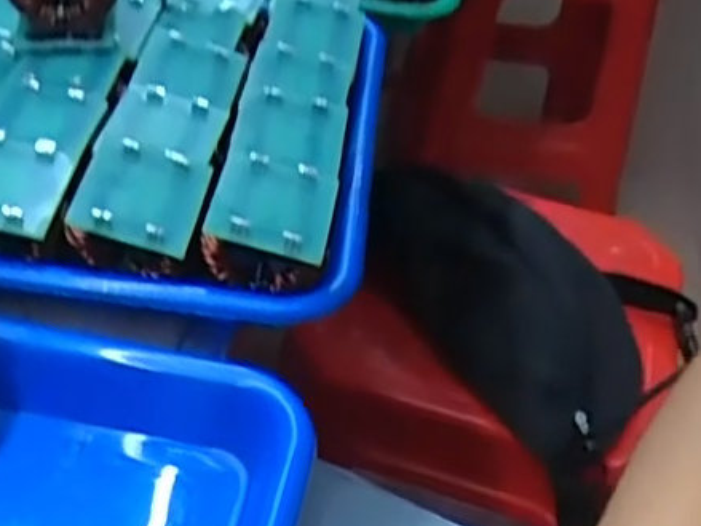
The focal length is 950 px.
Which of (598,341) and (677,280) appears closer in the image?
(598,341)

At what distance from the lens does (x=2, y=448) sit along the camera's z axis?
317mm

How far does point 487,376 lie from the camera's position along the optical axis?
0.681 metres

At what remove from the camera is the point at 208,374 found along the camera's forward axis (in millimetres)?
316

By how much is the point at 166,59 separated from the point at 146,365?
0.170 m

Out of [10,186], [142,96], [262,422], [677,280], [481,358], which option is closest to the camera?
[262,422]

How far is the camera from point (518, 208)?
0.764 meters

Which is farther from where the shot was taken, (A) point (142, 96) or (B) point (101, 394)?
(A) point (142, 96)

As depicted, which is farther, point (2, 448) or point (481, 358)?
point (481, 358)

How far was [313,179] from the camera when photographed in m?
0.371

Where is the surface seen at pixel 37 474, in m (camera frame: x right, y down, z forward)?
(-0.104, 0.070, 0.311)

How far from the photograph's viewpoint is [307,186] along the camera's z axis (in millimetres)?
367

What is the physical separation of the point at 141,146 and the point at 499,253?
1.306 feet

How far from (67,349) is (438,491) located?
1.443ft

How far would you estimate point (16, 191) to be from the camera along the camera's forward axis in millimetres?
351

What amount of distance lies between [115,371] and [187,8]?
9.44 inches

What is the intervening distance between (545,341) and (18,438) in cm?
44.3

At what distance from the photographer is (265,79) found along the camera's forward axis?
419 millimetres

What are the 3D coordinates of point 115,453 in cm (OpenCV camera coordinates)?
(-8.0, 6.4, 31.9)

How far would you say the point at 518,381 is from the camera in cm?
67.9

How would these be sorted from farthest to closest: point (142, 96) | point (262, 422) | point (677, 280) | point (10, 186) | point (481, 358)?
point (677, 280) → point (481, 358) → point (142, 96) → point (10, 186) → point (262, 422)

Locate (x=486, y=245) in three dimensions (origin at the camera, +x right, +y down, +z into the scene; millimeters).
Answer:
(103, -13, 721)

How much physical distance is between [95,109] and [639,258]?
1.964ft
